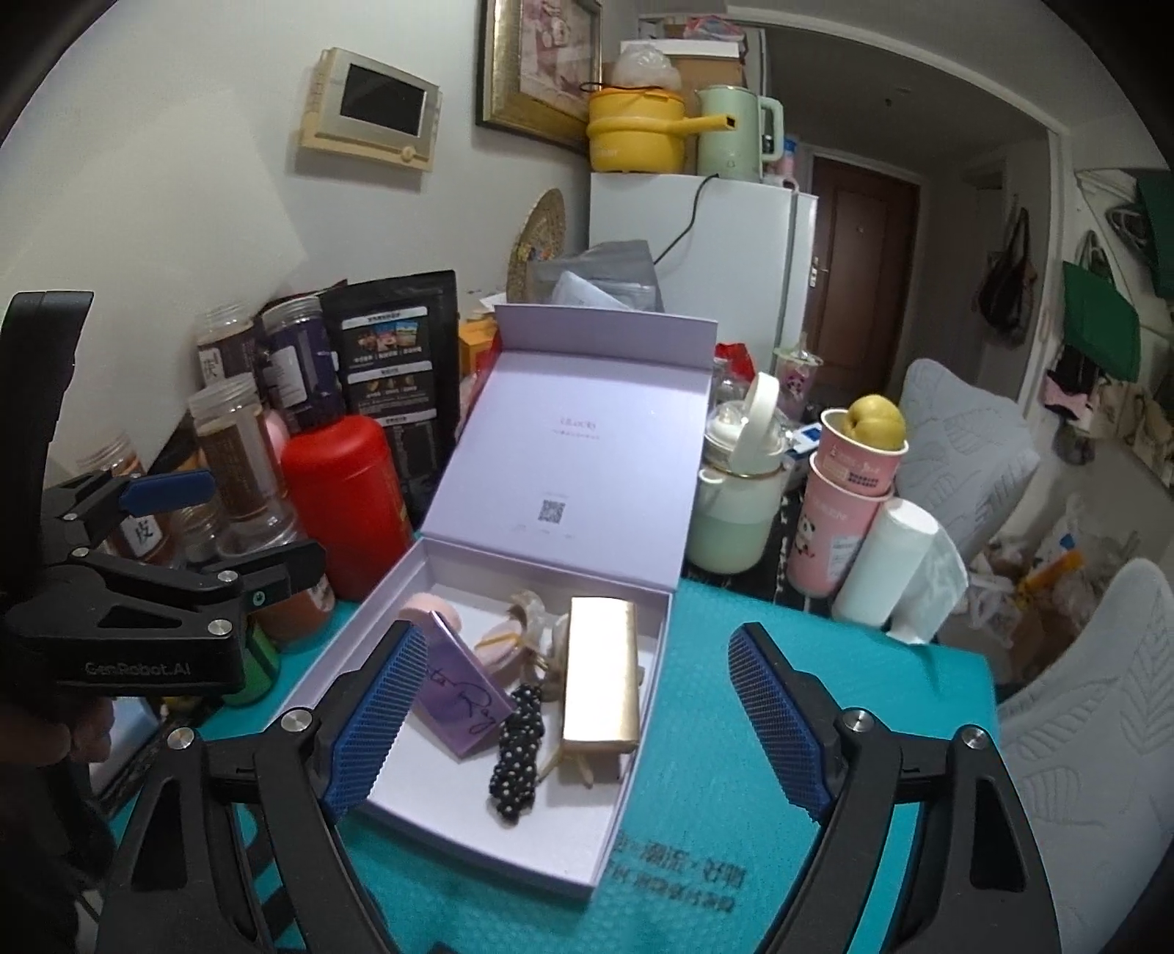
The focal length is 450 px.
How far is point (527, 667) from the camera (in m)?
0.322
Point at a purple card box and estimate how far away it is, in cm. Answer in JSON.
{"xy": [459, 694], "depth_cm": 27.5}
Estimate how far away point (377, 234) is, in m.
0.511
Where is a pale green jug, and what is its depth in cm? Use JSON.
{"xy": [734, 513], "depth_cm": 38.9}
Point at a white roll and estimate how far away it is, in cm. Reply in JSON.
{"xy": [885, 561], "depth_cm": 33.1}
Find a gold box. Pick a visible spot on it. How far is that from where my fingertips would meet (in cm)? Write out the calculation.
Where the fingertips would meet: at (581, 625), depth ~ 12.9 cm
Gold box: at (602, 672), depth ~ 26.4 cm
Ahead = object depth - fingertip depth = 26.4 - 12.9 = 13.5 cm
Right of the fingertips ~ 1.4 cm
Down from the fingertips ~ 6.8 cm
Distance = sqrt(ahead**2 + right**2 + down**2) = sqrt(13.5**2 + 1.4**2 + 6.8**2) = 15.2 cm
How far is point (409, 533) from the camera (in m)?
0.414
